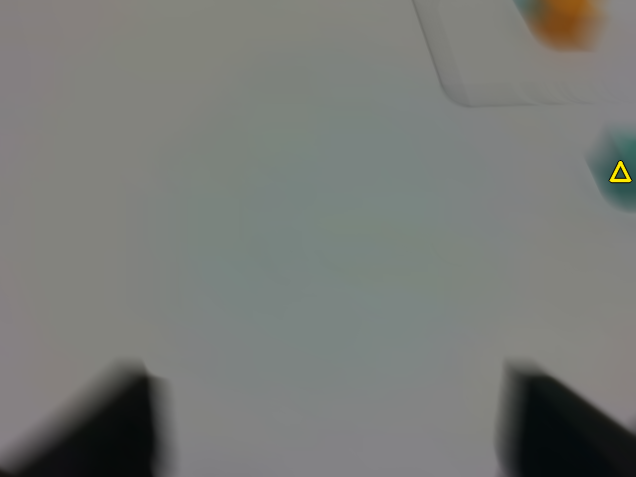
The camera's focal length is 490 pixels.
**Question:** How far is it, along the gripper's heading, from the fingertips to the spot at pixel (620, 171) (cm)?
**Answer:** 32.3cm.

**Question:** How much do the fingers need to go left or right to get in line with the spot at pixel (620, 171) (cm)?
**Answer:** 25.8cm to the right.

